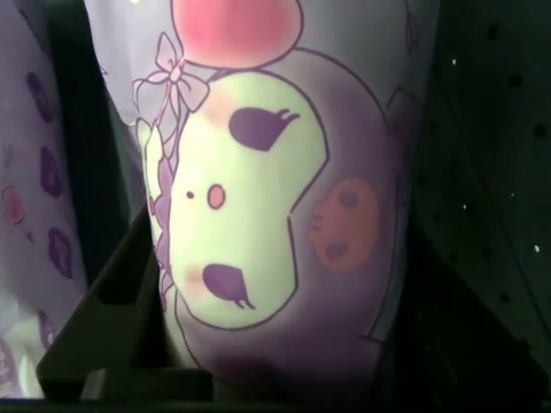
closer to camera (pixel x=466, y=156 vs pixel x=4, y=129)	pixel x=4, y=129
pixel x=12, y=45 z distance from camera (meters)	0.125
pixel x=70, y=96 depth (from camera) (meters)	0.204
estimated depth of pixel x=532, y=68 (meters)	0.174
